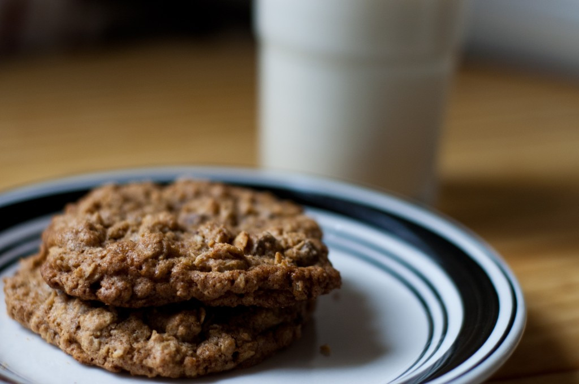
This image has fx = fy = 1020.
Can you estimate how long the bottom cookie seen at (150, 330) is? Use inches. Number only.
3.3

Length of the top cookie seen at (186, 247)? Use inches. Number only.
3.2

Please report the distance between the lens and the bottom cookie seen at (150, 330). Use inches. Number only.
11.4

